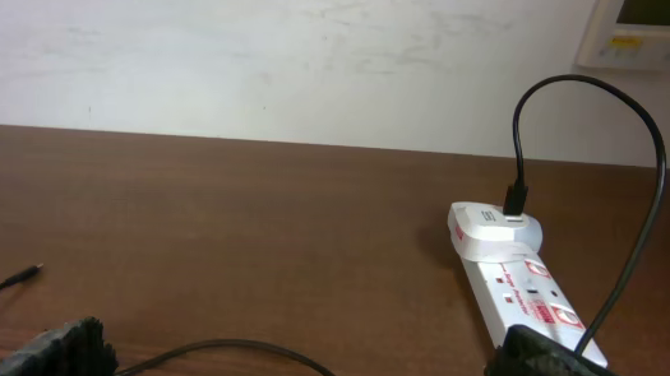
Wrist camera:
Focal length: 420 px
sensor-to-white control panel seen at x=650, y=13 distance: 53.2 cm
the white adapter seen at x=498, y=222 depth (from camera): 36.3 cm
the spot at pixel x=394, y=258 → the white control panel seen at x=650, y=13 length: 45.0 cm
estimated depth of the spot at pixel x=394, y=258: 40.3 cm
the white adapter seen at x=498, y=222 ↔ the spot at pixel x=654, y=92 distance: 41.0 cm
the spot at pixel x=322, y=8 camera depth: 53.7 cm
